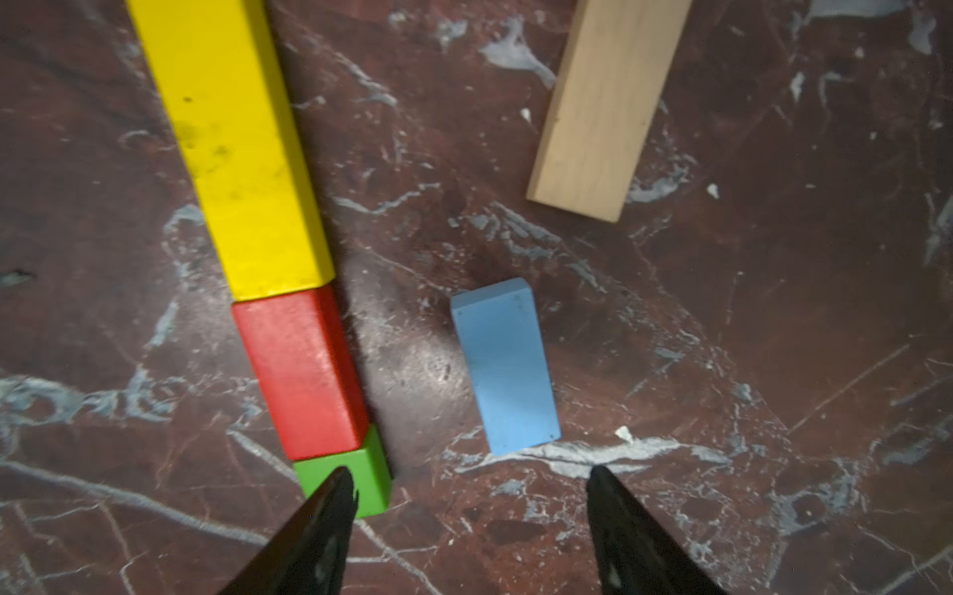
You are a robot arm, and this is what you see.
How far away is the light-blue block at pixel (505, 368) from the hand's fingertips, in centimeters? 4.0 centimeters
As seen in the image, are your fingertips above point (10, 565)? yes
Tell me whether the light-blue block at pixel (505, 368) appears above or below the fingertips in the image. above
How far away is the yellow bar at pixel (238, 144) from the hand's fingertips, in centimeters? 11.4 centimeters
